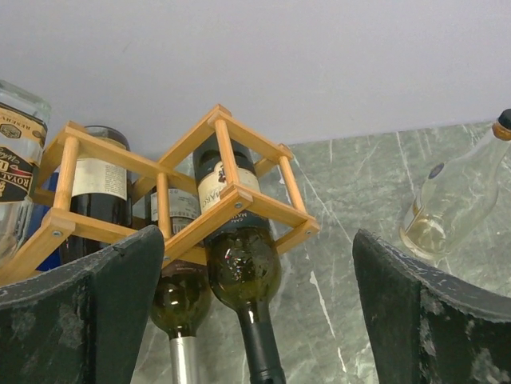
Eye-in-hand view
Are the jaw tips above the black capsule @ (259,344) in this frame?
yes
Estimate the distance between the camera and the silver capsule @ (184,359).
35.3 cm
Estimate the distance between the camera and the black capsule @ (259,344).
30.0 cm
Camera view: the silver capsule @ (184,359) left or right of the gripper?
left
